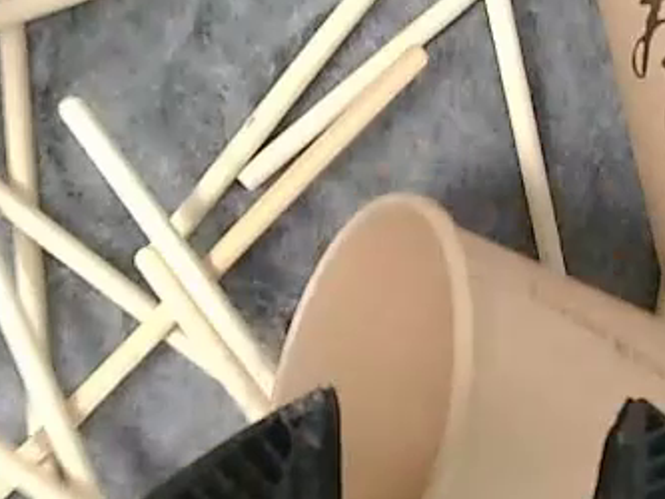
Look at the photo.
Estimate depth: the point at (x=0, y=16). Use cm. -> 20.6 cm
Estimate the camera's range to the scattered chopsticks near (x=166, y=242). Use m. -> 0.199 m
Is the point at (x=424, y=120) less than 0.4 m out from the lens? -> yes
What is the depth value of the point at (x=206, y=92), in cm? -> 21.2 cm
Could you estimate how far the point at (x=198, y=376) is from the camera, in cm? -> 21.4 cm
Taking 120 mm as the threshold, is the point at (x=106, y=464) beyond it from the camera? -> yes
